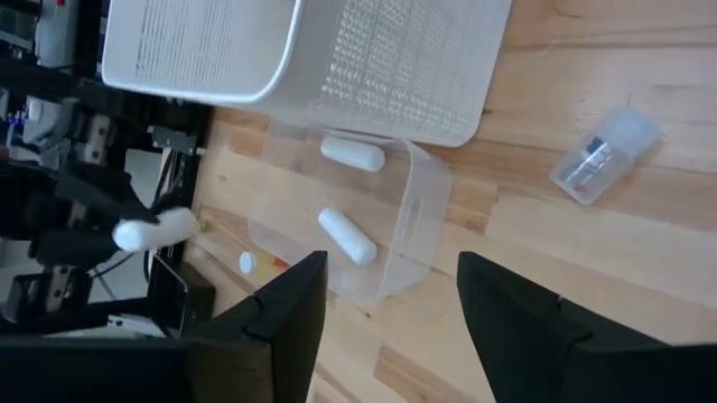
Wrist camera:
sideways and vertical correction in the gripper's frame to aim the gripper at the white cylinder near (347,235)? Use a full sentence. Move the gripper 2 cm to the left and 11 cm down.
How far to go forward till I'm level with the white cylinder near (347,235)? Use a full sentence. Moving straight along its axis, the tool tip reaches the level of the white cylinder near (347,235) after 25 cm.
